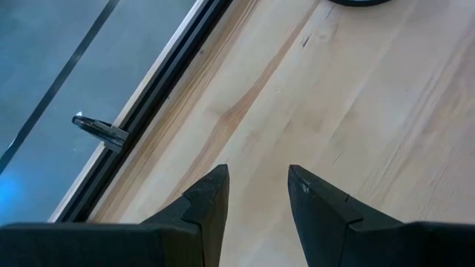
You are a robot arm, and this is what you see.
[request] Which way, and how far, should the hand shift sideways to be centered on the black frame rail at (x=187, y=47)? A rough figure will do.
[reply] Left 7 centimeters
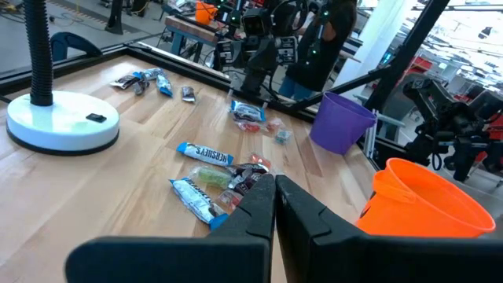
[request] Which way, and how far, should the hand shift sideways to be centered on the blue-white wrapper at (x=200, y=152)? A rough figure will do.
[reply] Left 10 centimeters
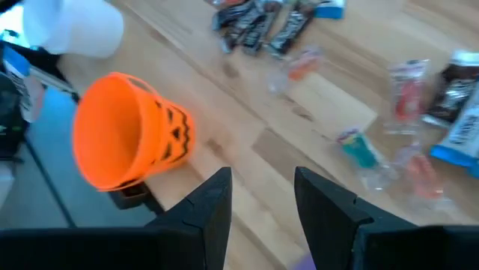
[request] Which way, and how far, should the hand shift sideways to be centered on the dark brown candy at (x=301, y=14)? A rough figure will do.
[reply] Right 6 centimeters
